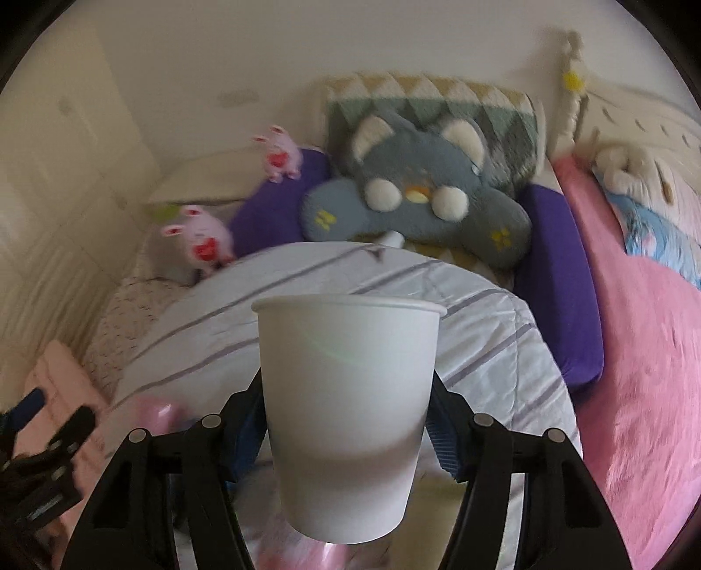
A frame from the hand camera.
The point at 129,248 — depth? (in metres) 1.405
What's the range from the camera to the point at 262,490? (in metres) 0.196
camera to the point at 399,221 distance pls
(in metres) 0.696
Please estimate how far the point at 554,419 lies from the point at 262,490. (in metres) 0.284
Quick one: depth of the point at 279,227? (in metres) 0.672
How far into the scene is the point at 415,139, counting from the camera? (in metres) 0.594
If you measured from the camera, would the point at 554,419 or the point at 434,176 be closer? point at 554,419
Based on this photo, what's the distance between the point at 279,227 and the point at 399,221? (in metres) 0.318
